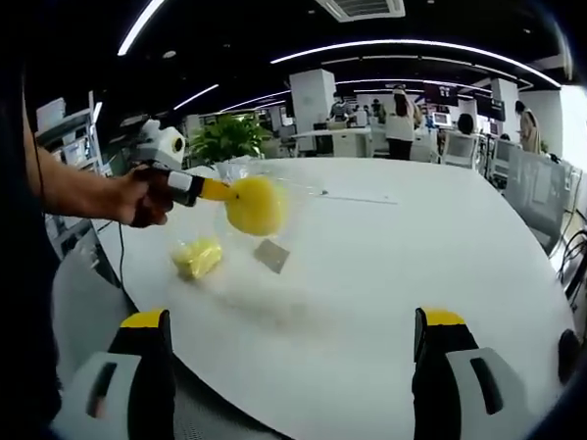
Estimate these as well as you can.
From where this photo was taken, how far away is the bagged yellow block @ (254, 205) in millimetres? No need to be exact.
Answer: Somewhere near 252 mm.
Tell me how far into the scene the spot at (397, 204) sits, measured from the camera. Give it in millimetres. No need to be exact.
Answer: The spot at (397, 204) sits about 525 mm away.
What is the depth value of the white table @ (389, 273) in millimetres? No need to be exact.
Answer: The white table @ (389, 273) sits about 307 mm away.
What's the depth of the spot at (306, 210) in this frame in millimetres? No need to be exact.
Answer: I'd say 571 mm.
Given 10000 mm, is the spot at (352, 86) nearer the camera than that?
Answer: yes
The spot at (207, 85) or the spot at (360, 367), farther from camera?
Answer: Probably the spot at (207, 85).
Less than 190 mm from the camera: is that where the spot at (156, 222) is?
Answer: no
